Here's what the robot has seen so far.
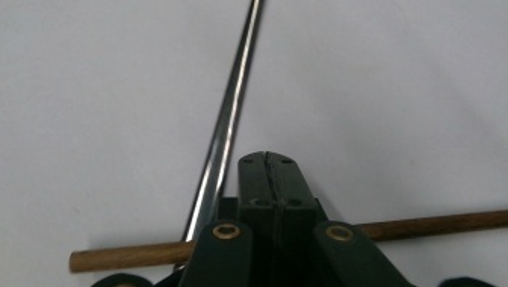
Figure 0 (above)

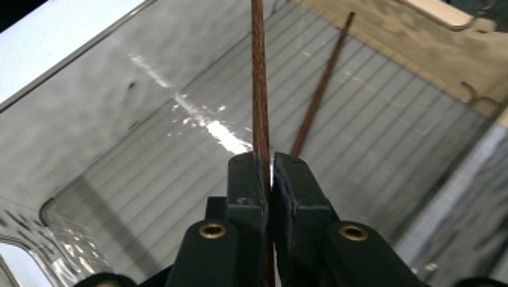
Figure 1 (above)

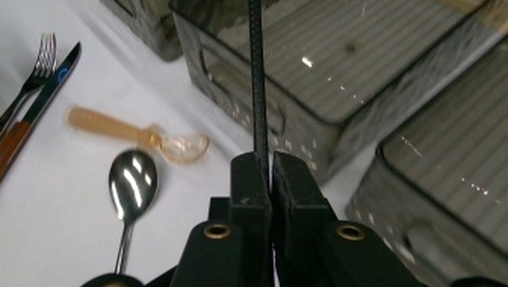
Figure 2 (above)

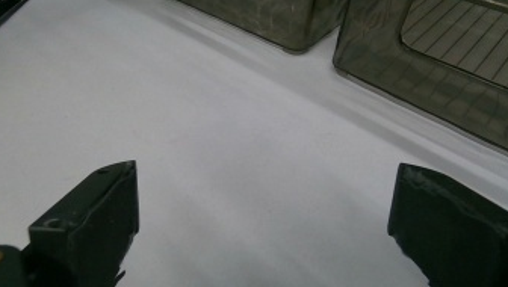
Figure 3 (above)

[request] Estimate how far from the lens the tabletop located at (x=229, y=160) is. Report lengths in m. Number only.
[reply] 0.165
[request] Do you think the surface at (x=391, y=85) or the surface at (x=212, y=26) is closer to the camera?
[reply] surface at (x=391, y=85)
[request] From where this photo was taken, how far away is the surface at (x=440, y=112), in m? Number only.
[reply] 0.180
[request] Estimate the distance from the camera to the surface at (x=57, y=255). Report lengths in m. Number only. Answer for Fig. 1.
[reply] 0.170
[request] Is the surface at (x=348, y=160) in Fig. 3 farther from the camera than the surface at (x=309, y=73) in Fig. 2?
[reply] no
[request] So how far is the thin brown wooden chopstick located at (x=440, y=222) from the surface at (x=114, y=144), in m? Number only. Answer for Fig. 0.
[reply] 0.114
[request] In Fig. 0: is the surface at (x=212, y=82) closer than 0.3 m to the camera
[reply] yes
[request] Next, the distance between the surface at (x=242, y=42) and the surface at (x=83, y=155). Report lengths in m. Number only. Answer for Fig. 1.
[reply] 0.134
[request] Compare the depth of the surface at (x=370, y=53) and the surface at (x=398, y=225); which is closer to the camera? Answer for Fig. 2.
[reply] surface at (x=398, y=225)
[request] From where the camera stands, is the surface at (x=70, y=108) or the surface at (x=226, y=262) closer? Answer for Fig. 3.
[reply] surface at (x=226, y=262)
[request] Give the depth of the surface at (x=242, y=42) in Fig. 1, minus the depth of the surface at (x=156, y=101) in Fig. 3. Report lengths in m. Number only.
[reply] 0.049
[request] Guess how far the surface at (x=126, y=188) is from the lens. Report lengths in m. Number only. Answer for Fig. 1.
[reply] 0.198
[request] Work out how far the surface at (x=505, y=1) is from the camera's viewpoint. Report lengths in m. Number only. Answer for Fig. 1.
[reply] 0.179
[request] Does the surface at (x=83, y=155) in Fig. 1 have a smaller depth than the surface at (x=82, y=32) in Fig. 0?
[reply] no
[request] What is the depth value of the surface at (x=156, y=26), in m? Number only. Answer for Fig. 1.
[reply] 0.177
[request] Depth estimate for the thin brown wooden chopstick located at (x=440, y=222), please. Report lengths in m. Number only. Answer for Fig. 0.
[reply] 0.108
